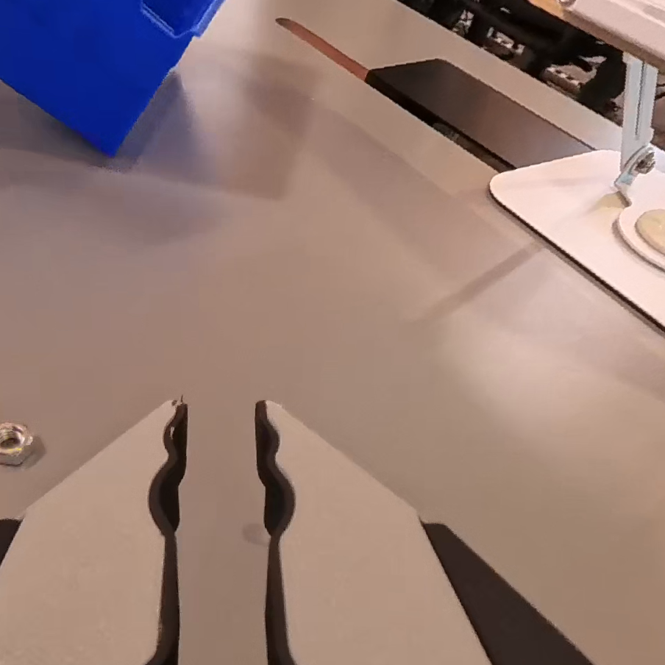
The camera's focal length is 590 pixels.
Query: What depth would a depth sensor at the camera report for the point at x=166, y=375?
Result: About 27.1 cm
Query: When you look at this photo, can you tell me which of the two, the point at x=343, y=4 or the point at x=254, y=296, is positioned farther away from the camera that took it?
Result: The point at x=343, y=4
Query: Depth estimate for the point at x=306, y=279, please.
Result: About 35.3 cm
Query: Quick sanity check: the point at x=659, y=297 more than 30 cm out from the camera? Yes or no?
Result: Yes
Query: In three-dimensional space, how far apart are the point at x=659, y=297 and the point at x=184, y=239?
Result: About 29.0 cm
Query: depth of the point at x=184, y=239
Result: About 35.4 cm
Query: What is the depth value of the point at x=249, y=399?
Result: About 27.3 cm
